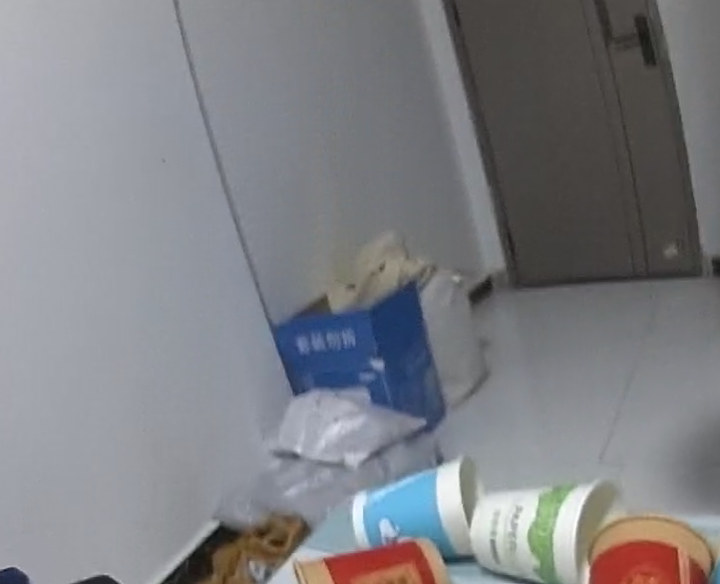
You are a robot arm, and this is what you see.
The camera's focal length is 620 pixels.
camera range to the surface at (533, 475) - 1183 mm
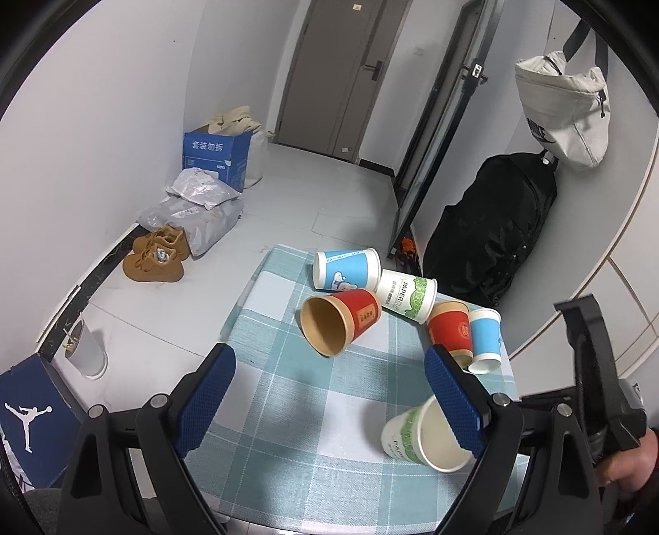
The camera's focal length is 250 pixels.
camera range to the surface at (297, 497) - 161 mm
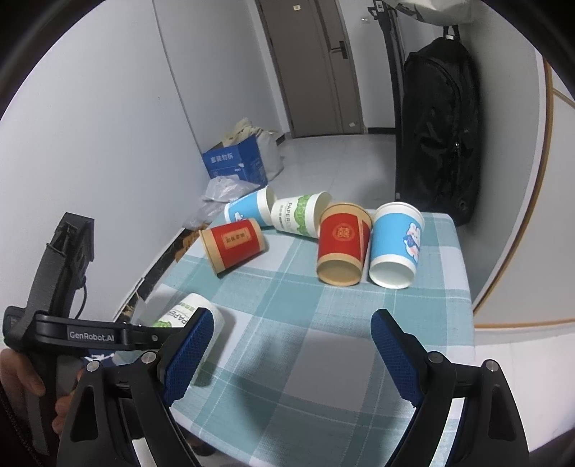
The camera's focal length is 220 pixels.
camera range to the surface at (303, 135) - 2312 mm
